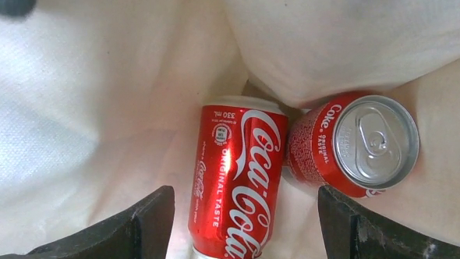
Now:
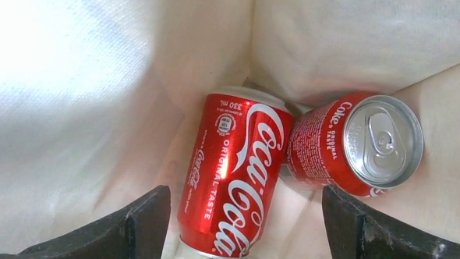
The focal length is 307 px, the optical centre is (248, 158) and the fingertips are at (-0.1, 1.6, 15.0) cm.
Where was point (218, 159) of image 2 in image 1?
[219, 168]
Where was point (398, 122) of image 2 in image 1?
[391, 122]
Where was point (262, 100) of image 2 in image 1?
[254, 106]
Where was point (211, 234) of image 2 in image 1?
[221, 240]
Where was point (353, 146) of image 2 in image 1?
[344, 149]
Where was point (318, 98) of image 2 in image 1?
[313, 100]
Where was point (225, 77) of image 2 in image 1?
[218, 87]
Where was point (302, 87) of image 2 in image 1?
[294, 91]
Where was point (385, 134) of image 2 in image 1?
[377, 135]
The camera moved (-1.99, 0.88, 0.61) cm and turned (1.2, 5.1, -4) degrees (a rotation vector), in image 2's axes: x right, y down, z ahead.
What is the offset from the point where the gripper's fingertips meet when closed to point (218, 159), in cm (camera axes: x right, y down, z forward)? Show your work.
Same point in image 1: (219, 168)
Lens distortion: small
Corrected for the turn = (219, 168) rotated by (-1.2, -5.1, 4) degrees = (190, 172)
Shift in x = 190 - 218 = -28 px
Pixels from centre = 190 - 248 = -58 px
Depth = (focal length * move right - pixels from centre * move ahead) / shift = (307 * (-1.99) - (-58) * 0.61) / (-28) = (-610.93 - (-35.38)) / (-28) = -575.55 / (-28) = 20.6 cm
Right of the camera = (x - centre x) * depth / focal length = (218 - 248) * 20.6 / 307 = -2.0 cm
Down from the camera = (y - centre y) * depth / focal length = (159 - 158) * 20.6 / 307 = 0.1 cm
Offset = (right, down, depth) - fingertips = (-2.0, 0.1, 20.6) - (-0.1, 1.6, 15.0) = (-1.9, -1.5, 5.6) cm
Would the fingertips close on that exact spot? no
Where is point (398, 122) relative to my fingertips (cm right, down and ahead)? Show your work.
Same point in image 1: (391, 122)
Lens distortion: small
Corrected for the turn = (391, 122) rotated by (-1.2, -5.1, 4) degrees = (361, 138)
Shift in x = 361 - 398 = -37 px
Pixels from centre = 361 - 248 = 113 px
Depth = (focal length * move right - pixels from centre * move ahead) / shift = (307 * (-1.99) - 113 * 0.61) / (-37) = (-610.93 - 68.93) / (-37) = -679.86 / (-37) = 18.4 cm
Right of the camera = (x - centre x) * depth / focal length = (398 - 248) * 18.4 / 307 = 9.0 cm
Down from the camera = (y - centre y) * depth / focal length = (122 - 158) * 18.4 / 307 = -2.2 cm
Offset = (right, down, depth) - fingertips = (9.0, -2.2, 18.4) - (-0.1, 1.6, 15.0) = (9.1, -3.8, 3.4) cm
Would the fingertips close on that exact spot? no
